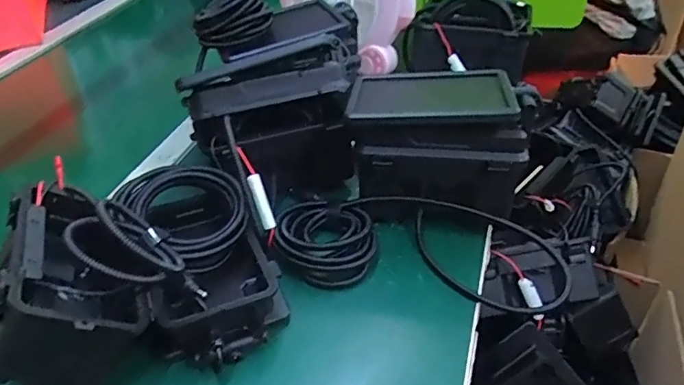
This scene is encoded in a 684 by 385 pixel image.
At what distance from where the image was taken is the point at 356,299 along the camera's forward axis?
518 millimetres

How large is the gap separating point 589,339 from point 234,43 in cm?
60.9

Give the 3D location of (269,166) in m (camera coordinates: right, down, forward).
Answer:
(-0.083, -0.030, 0.612)

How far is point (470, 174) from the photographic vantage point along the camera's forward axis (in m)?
0.535

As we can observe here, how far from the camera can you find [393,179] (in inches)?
21.64

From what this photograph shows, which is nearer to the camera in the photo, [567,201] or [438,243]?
[438,243]

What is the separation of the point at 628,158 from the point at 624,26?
1.462ft

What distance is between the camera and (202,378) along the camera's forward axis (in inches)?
17.76

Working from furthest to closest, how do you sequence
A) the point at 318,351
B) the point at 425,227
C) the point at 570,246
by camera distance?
the point at 570,246 → the point at 425,227 → the point at 318,351

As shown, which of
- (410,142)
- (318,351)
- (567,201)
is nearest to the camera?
(318,351)

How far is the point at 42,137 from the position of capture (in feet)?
3.344

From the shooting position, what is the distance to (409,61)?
0.865m

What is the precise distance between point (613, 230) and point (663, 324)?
0.537 feet

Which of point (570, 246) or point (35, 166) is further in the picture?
point (35, 166)

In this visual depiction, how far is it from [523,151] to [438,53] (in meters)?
0.314

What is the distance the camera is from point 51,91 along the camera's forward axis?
102.3 cm

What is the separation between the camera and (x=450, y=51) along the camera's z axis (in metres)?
0.760

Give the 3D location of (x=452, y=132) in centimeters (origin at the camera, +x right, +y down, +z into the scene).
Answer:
(10.6, -5.8, 51.4)

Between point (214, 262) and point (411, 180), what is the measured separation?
0.693ft

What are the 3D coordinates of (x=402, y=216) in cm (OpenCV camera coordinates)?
(6.6, 2.6, 58.5)

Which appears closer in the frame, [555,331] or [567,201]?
[555,331]

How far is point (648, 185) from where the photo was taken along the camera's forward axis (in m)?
1.011

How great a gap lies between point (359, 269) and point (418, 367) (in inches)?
4.43
